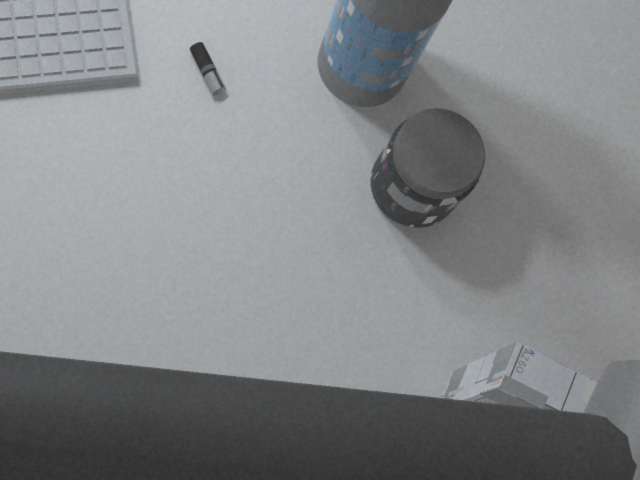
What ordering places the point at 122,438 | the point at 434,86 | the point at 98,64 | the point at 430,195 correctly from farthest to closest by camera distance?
the point at 434,86, the point at 98,64, the point at 430,195, the point at 122,438

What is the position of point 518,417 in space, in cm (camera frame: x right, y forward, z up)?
(8.3, 41.4, -7.4)

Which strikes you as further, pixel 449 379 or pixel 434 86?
pixel 434 86

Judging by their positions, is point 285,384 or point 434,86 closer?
point 285,384

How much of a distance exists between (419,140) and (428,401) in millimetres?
454

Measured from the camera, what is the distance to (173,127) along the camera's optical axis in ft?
2.98

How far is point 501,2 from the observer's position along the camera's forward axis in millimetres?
996

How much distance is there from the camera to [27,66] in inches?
34.76

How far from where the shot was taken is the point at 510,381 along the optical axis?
71.7 cm

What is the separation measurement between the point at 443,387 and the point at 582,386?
0.594 feet

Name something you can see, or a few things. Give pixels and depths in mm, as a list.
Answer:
- jar [427, 167]: 831 mm

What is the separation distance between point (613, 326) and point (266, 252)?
330 mm

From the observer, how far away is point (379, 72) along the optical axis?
868mm

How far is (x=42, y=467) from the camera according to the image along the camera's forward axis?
0.35 m

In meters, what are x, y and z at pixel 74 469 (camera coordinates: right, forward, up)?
(-0.088, 0.356, -0.082)

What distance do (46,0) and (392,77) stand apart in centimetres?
32.2

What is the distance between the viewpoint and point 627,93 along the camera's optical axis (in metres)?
0.99

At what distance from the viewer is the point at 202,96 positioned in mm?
920
